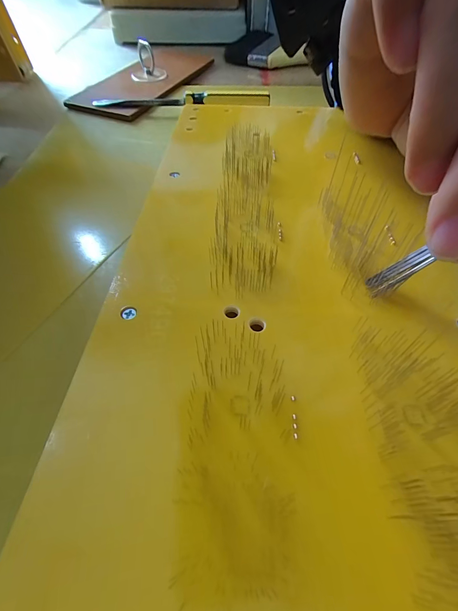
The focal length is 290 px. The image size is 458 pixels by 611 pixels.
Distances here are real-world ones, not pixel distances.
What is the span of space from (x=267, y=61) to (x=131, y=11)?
0.21 metres

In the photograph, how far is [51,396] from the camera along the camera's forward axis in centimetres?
13.4

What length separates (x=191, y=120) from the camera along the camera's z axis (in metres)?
0.20

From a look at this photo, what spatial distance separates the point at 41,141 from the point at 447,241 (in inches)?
12.64

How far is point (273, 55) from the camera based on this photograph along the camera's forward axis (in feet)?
1.18

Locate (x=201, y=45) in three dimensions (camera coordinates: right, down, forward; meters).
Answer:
(-0.040, -0.378, 0.421)

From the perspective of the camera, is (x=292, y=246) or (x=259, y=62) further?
(x=259, y=62)

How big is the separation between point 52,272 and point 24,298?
0.03 m

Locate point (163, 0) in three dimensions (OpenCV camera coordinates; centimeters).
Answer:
(-9.2, -42.8, 40.6)

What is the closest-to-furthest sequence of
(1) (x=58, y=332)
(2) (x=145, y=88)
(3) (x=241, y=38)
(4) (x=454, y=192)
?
(4) (x=454, y=192), (1) (x=58, y=332), (2) (x=145, y=88), (3) (x=241, y=38)

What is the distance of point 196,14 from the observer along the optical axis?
0.40 meters

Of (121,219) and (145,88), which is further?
(145,88)

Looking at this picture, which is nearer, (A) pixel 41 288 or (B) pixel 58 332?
(B) pixel 58 332

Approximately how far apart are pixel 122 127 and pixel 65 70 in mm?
327

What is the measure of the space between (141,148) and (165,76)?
14.6cm

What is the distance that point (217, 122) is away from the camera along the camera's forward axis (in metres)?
0.21

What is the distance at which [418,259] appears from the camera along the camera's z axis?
0.312 feet

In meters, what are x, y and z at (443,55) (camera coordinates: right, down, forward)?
(0.048, -0.056, 0.065)

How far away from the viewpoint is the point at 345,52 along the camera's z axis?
10.1 cm

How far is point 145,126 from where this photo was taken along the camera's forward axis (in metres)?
0.28

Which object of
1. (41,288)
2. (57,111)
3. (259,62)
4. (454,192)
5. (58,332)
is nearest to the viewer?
(454,192)

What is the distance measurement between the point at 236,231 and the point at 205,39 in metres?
0.45

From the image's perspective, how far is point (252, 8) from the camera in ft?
1.31
